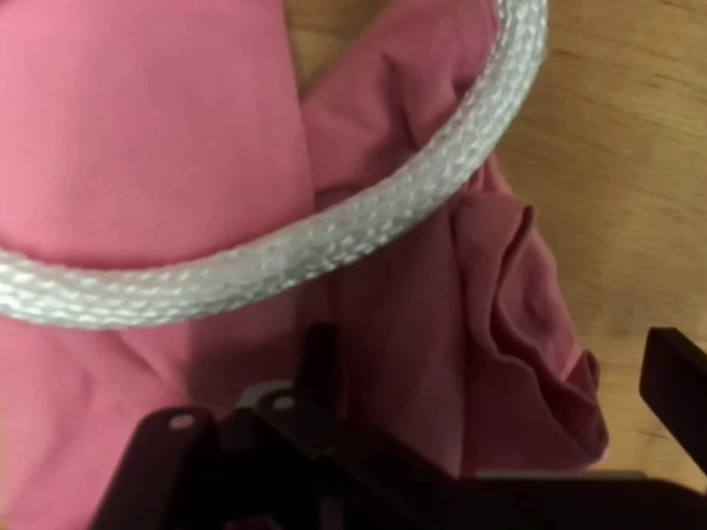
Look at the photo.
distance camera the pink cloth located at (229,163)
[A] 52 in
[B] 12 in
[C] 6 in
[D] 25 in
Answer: C
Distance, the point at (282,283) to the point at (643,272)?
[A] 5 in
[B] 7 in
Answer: A
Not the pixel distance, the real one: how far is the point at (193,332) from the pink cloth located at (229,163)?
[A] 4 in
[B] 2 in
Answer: B
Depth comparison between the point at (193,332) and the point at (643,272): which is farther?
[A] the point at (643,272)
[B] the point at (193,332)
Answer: A
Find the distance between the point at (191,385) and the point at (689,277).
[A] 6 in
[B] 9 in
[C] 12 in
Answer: A
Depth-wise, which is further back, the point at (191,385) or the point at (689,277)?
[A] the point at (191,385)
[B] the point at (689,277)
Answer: B
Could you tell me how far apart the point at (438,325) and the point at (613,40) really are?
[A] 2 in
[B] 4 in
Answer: B
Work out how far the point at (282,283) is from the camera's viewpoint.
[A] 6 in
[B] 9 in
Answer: A
